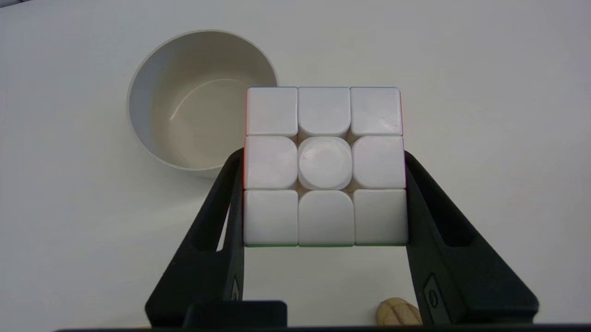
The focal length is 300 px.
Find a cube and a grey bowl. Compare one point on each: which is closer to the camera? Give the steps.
Cube: pixel (324, 166), depth ≈ 10.8 cm
Grey bowl: pixel (193, 101), depth ≈ 27.8 cm
Depths: 10.8 < 27.8
Closer: cube
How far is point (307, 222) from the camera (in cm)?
10.5
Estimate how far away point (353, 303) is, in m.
0.239
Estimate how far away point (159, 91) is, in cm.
25.2
